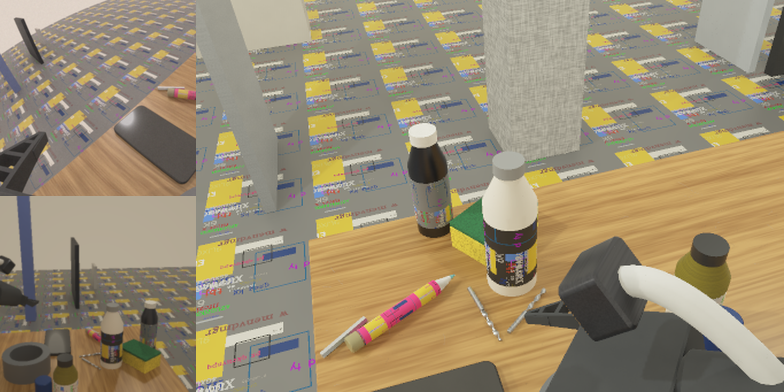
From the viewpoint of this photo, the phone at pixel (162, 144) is 9.3 inches away.
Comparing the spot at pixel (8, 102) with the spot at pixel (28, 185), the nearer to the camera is the spot at pixel (28, 185).
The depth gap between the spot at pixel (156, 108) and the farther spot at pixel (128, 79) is 51.5 inches.
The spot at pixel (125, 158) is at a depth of 9.8 inches.
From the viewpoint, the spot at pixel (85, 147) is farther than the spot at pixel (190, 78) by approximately 34.6 inches.
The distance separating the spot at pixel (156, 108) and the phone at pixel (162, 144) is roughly 3.2 inches.
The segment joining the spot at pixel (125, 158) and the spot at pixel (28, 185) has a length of 46.1 inches.
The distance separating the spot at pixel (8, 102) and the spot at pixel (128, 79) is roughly 59.4 inches.
